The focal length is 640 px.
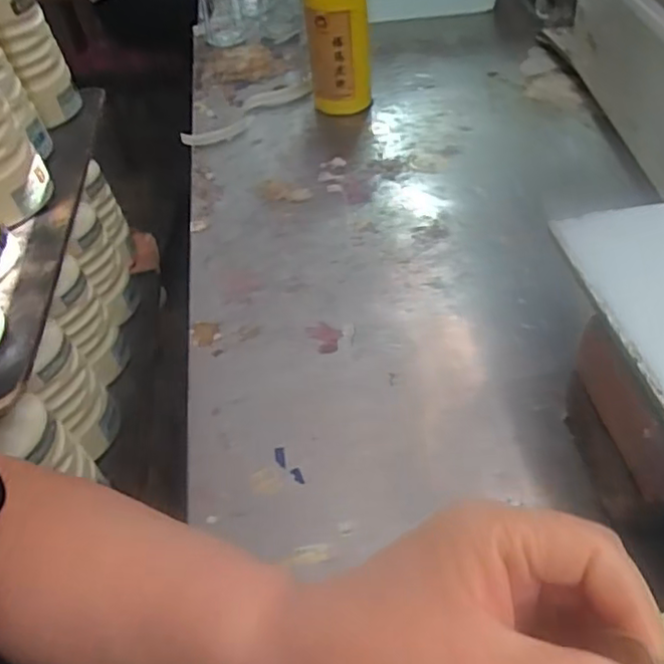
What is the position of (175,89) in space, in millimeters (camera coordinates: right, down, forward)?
(-394, -611, 1612)

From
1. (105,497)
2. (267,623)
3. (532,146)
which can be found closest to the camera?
(267,623)

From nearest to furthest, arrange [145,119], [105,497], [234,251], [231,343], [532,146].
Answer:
[105,497] < [231,343] < [234,251] < [532,146] < [145,119]

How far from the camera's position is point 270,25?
3.267 ft

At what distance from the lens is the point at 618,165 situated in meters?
0.741

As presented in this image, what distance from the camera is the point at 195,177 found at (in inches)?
29.58

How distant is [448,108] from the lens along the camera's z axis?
2.788ft

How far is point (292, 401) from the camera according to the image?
53.0 cm

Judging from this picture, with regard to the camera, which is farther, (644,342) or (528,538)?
(644,342)

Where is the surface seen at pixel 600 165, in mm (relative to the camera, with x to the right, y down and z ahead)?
(314, -195, 736)

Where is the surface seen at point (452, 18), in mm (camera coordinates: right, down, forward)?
(194, -504, 1009)

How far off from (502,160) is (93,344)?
551mm

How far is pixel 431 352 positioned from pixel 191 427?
21.1 centimetres

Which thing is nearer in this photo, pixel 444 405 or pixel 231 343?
pixel 444 405

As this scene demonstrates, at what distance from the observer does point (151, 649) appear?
269 mm

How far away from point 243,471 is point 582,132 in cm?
61.8

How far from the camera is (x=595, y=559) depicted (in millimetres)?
206

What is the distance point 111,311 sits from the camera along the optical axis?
0.868 metres

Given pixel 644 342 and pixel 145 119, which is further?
pixel 145 119

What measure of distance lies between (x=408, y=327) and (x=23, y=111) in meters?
0.503

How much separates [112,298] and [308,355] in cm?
42.0

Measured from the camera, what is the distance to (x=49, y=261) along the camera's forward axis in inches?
25.42

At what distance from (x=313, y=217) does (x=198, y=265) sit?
0.137 metres
